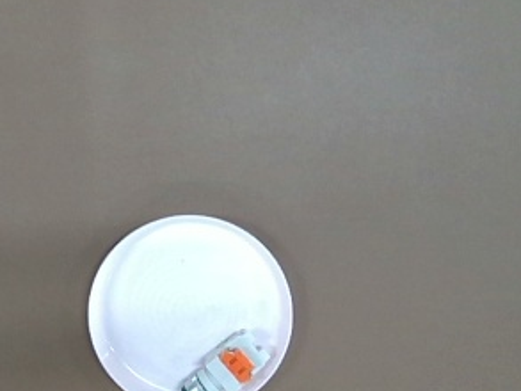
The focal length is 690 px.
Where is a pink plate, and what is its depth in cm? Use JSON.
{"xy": [162, 290], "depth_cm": 63.4}
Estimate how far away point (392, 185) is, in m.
0.615
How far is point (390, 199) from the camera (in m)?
0.617
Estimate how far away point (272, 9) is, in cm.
60.0
